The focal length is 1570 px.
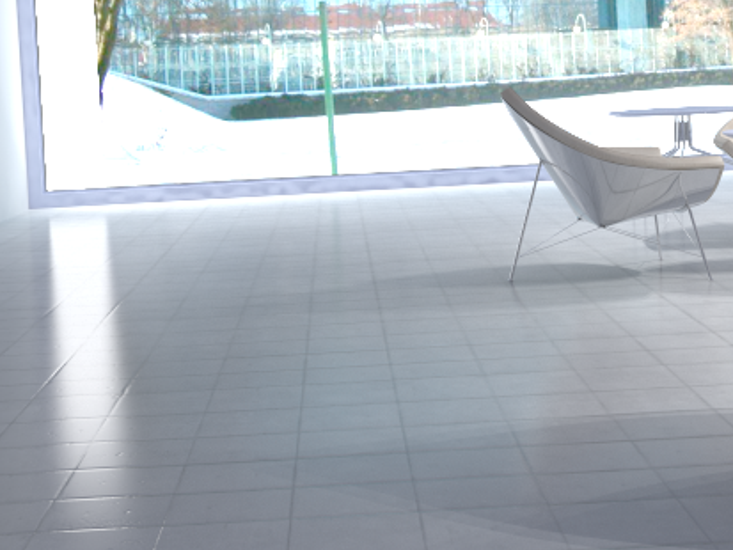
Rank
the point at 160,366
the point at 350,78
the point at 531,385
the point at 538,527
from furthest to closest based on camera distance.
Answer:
the point at 350,78
the point at 160,366
the point at 531,385
the point at 538,527

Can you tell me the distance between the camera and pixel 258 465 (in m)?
3.54

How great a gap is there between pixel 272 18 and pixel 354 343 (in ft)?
25.9

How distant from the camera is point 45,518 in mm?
3207

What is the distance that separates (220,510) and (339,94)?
379 inches

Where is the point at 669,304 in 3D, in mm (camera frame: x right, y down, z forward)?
(1040, 96, 5456)

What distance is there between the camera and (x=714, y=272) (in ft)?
20.2

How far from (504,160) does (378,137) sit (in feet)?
3.40

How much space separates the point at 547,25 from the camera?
12593mm

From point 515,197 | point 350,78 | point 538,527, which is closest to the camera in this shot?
point 538,527

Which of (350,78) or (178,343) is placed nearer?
(178,343)

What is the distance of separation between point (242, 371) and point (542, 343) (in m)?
0.92

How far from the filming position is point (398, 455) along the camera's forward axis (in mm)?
3575

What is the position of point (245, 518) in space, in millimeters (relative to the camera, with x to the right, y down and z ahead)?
(-237, 473, 3136)

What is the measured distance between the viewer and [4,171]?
10269 mm

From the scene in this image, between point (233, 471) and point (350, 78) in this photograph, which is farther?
point (350, 78)

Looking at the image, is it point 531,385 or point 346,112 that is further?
point 346,112

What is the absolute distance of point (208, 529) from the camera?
3.08 metres

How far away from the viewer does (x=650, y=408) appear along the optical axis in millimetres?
3899

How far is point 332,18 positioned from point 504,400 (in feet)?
29.0

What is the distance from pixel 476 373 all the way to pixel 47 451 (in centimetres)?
126

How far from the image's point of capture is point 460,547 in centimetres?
289

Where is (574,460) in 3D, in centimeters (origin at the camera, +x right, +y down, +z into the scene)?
(45, 39, 345)
